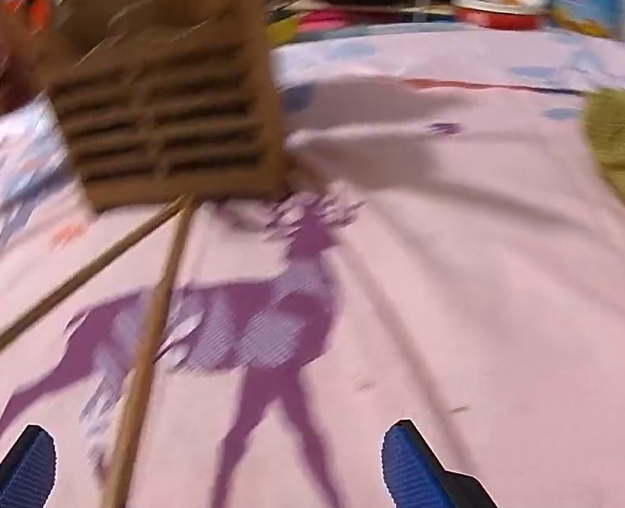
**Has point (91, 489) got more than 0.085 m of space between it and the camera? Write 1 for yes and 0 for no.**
1

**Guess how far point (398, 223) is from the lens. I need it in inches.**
I'd say 10.0 in.

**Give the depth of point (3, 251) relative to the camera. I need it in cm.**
Roughly 28.9 cm.

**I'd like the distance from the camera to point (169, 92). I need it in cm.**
Looks like 25.8 cm.

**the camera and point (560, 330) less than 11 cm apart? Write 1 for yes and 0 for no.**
0

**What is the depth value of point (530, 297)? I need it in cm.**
The depth is 20.2 cm.

